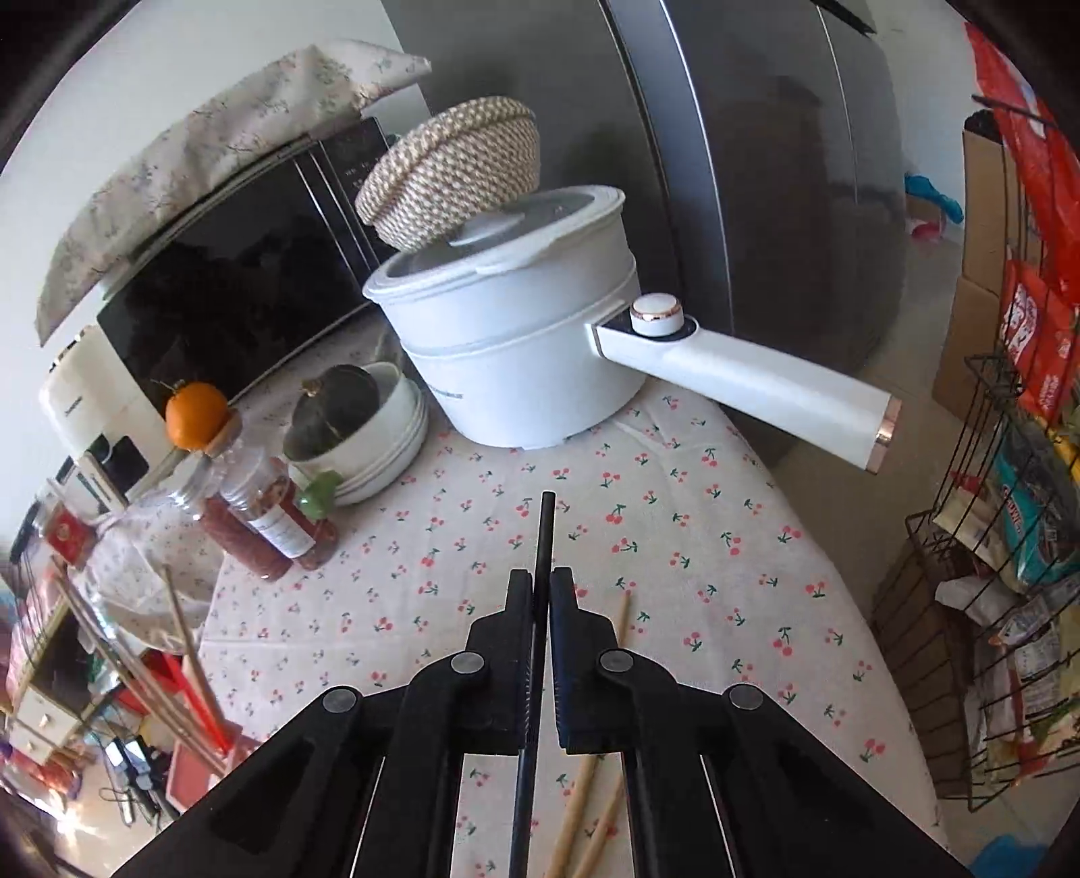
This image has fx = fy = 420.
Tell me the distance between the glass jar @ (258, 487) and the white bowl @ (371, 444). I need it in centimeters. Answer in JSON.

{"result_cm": 11.1}

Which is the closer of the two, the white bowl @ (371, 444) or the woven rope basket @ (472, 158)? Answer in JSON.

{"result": "woven rope basket"}

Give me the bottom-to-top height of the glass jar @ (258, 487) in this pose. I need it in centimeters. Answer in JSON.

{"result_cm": 12.0}

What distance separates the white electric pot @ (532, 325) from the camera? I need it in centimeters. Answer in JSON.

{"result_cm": 27.1}

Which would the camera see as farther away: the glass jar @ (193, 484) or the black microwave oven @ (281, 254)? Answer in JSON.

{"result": "black microwave oven"}

